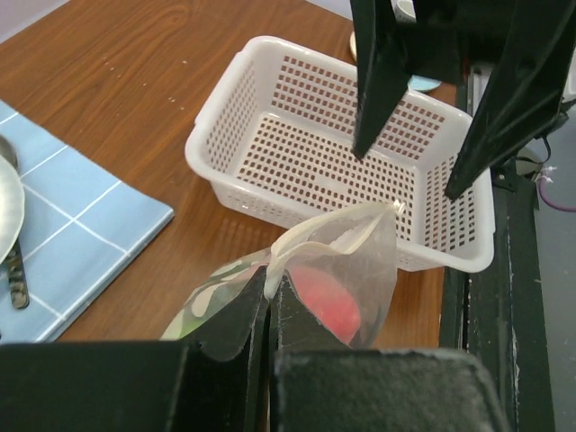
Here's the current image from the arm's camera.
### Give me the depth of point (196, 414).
about 0.040 m

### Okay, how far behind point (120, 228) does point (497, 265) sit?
about 0.111 m

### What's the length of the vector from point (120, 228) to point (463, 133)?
about 0.469 m

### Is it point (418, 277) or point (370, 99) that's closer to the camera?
point (370, 99)

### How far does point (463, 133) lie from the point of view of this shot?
about 0.497 m

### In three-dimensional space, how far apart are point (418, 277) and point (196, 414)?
about 0.463 m

